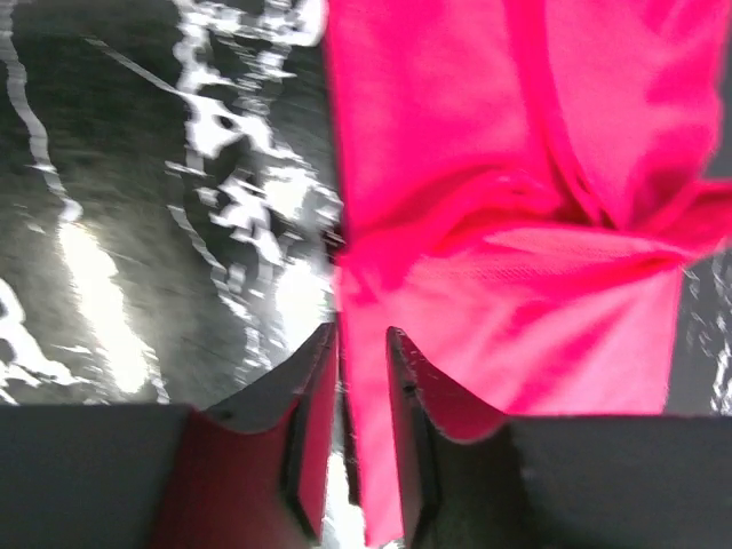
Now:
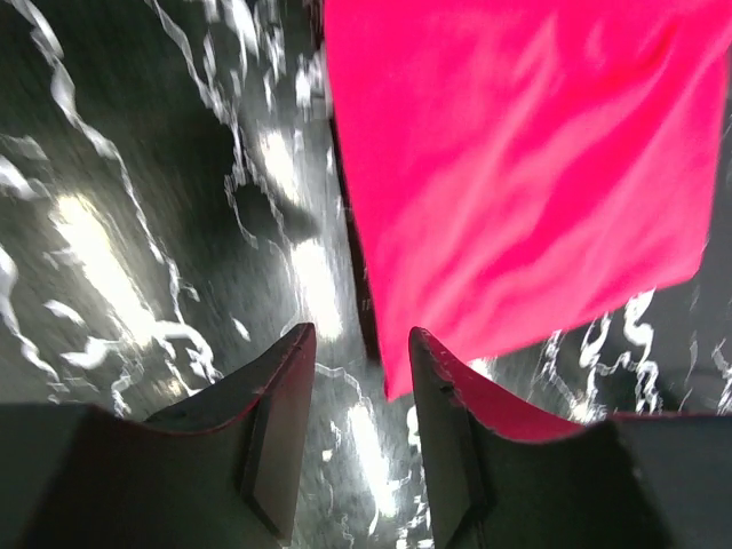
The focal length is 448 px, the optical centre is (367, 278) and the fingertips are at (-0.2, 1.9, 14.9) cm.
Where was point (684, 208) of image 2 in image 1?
[642, 379]
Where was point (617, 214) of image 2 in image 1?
[582, 387]
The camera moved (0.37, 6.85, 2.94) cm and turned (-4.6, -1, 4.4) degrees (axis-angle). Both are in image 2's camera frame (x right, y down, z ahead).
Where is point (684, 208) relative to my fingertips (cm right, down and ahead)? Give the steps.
In image 1: (642, 379)
Lens distortion: small
Corrected for the turn = (642, 379) rotated by (4.6, 1, -4.4) degrees = (655, 321)
Parallax in y = 321 - 208 = 113 px
Pixels from centre = 321 - 278 = 43 px
Depth = (focal length * move down - pixels from centre * move ahead) / parallax = (448 * 6.85 - 43 * 2.94) / 113 = (3068.8 - 126.42) / 113 = 2942.38 / 113 = 26.0 cm
Right of the camera ~ 18.7 cm
Down from the camera ~ -4.1 cm
Offset = (right, down, depth) - fingertips = (18.7, -4.1, 26.0) - (-0.2, 1.9, 14.9) = (18.9, -6.0, 11.1) cm
Between the fingers? no
